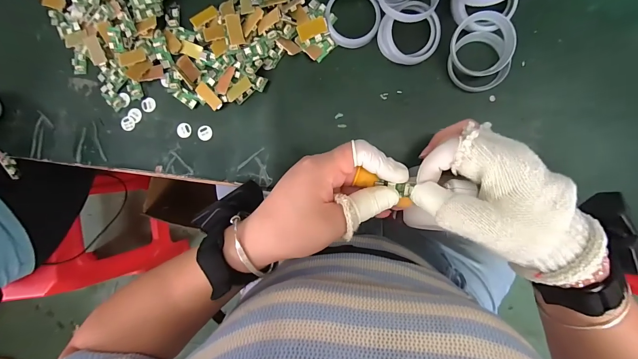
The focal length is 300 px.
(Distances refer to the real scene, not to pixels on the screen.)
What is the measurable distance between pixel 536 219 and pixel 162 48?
0.397m

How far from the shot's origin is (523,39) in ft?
1.029

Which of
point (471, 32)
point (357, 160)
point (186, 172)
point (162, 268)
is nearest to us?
point (357, 160)

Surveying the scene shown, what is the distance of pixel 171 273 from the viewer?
0.281 metres

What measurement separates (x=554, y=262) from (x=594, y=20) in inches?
10.55

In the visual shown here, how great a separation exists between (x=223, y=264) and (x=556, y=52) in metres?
0.385

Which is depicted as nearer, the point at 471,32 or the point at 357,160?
the point at 357,160

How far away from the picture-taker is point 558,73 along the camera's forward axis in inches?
12.40

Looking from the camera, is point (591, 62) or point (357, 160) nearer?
point (357, 160)

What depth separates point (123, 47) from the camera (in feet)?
1.149

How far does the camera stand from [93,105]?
0.364 metres

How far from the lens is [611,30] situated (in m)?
0.307

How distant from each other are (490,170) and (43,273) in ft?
3.052

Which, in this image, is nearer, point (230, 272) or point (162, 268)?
point (230, 272)

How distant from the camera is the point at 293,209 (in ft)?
0.734

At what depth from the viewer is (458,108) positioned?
316 mm

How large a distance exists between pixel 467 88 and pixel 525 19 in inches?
3.56

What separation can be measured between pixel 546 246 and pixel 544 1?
10.26 inches

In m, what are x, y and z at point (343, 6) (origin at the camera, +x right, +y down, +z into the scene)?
(0.027, -0.190, 0.331)

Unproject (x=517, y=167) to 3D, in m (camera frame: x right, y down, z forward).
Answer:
(0.135, -0.008, 0.205)

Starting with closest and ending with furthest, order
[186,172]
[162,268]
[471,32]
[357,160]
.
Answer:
[357,160]
[162,268]
[471,32]
[186,172]

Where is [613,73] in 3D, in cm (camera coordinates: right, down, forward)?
(30.0, -10.7, 30.8)

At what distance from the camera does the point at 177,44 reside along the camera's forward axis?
34.9 centimetres
